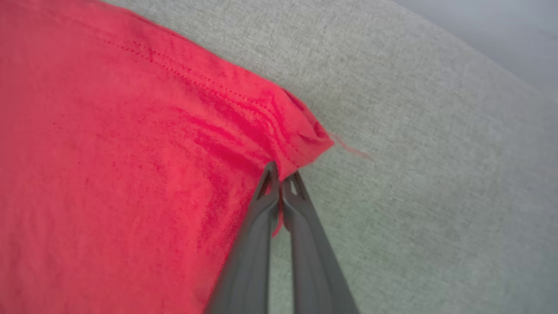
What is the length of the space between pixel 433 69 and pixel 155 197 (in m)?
0.20

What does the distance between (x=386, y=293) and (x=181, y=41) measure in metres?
0.21

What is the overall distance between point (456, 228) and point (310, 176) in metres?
0.11

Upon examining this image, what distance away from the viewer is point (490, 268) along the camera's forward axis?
5.52 inches

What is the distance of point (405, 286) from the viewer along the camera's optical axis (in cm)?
13.6

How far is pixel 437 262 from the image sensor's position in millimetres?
137

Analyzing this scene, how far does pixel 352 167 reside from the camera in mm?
135

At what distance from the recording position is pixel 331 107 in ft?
0.44

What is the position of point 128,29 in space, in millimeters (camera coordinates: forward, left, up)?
(128, 92, 76)

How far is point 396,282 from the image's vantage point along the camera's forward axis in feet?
0.45

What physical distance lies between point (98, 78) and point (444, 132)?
0.736 feet

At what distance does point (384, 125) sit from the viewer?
137mm

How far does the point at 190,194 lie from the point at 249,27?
0.11m

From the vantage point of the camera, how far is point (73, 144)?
0.12 metres

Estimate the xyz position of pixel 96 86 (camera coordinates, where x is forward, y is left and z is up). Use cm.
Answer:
(12.6, 11.1, 4.1)

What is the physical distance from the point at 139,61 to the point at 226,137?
7.1 centimetres

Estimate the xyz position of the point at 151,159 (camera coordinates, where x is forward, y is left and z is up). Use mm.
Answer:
(126, 75, -4)

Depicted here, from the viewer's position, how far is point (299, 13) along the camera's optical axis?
0.457ft
